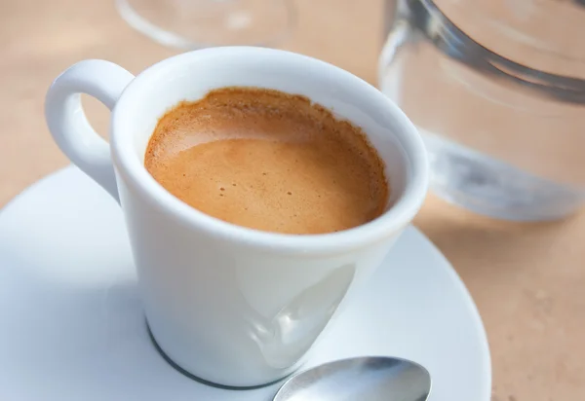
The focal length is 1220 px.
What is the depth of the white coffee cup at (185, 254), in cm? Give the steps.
Opposite edges: (59, 147), (425, 147)
True span: about 8.1 cm
Span in pixels = 425 - 59 = 366 px
Distance = focal length * true span / span in pixels = 1220 * 8.1 / 366 = 27.0 cm
